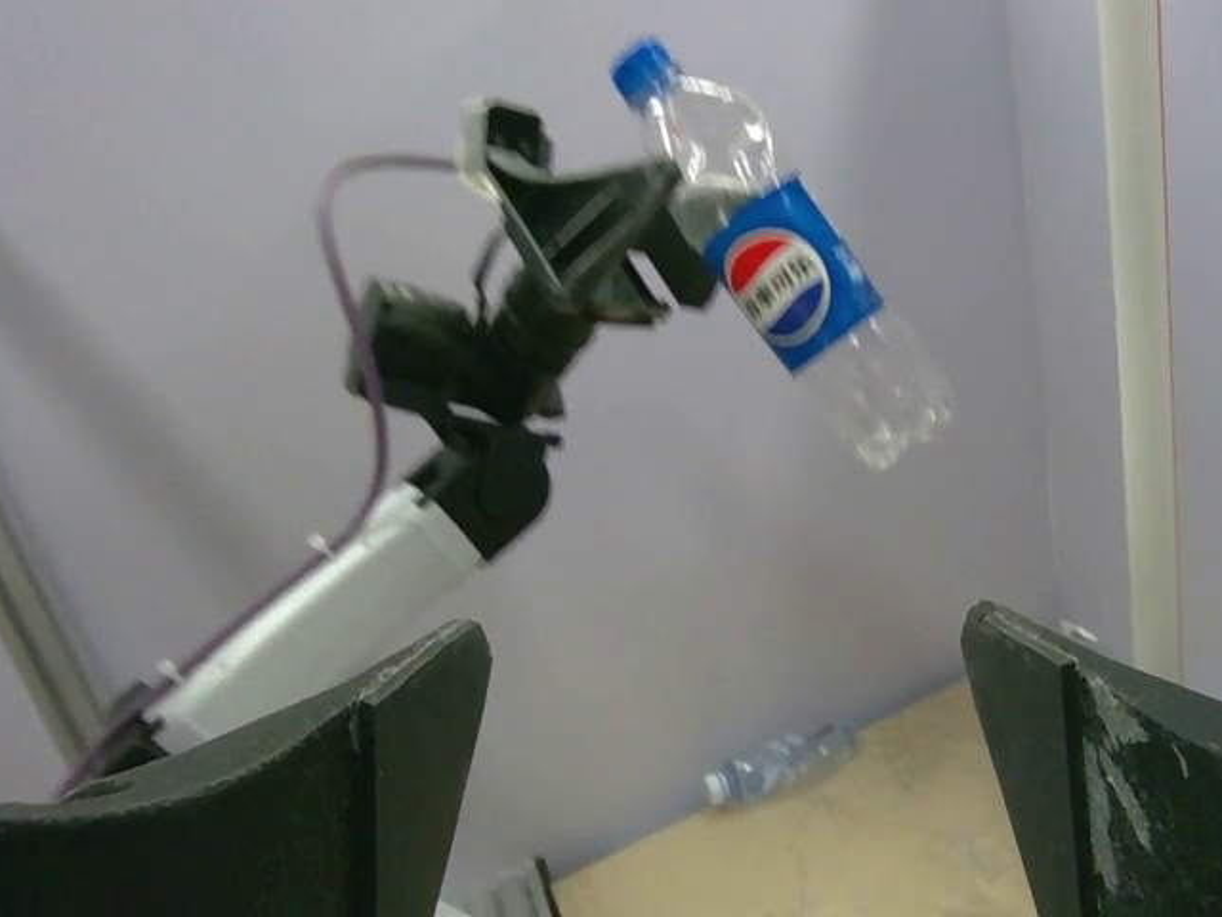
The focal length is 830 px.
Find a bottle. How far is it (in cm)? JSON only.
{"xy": [854, 358], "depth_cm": 41.9}
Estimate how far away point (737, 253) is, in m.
0.412
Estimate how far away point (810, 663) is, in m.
0.975
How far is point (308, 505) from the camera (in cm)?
74.0
